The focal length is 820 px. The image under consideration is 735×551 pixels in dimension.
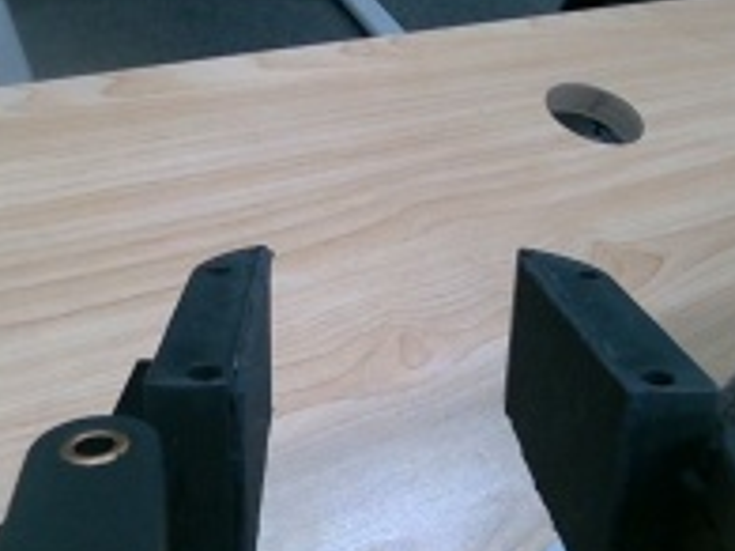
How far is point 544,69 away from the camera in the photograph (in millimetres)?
425

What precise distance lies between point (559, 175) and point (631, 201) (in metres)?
0.032

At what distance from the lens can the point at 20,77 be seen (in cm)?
129.0

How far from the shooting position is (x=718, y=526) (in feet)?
0.230

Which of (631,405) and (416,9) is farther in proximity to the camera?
(416,9)

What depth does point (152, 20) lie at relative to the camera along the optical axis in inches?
60.40

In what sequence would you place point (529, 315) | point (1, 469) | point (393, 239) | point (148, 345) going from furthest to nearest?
point (393, 239)
point (148, 345)
point (1, 469)
point (529, 315)

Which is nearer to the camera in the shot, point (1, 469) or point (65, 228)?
point (1, 469)

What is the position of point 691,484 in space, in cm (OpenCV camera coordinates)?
(2.9, 1.9, 7.5)

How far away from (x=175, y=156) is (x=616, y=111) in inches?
8.78

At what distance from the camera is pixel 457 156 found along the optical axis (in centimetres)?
35.8

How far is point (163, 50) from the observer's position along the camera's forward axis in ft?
4.845

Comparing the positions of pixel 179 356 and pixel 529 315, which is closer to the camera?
pixel 179 356

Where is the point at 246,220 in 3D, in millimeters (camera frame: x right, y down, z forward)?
(-45, -20, 303)

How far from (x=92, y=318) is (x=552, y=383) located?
0.196 metres

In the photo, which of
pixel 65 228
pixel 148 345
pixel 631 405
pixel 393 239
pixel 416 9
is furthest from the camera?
pixel 416 9

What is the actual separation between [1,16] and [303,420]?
138.9 cm

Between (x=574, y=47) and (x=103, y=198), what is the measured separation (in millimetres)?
276

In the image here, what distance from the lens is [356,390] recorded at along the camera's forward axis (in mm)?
260

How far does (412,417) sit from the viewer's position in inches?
10.13

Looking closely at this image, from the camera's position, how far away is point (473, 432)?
25.9 cm

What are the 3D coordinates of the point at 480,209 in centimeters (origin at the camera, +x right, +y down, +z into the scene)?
(4.5, -2.7, 33.6)

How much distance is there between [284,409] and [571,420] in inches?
6.65
